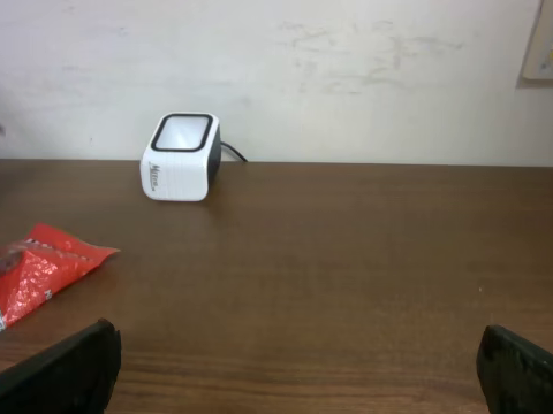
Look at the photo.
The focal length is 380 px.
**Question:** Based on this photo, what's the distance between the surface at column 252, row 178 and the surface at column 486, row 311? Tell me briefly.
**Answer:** Estimated: 36.6 centimetres.

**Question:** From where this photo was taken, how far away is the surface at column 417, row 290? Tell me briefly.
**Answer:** About 35.2 centimetres from the camera.

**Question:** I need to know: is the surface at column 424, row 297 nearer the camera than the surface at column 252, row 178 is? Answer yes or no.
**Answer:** Yes.

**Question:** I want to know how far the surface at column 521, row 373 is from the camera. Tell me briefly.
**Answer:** Estimated at 7.4 centimetres.

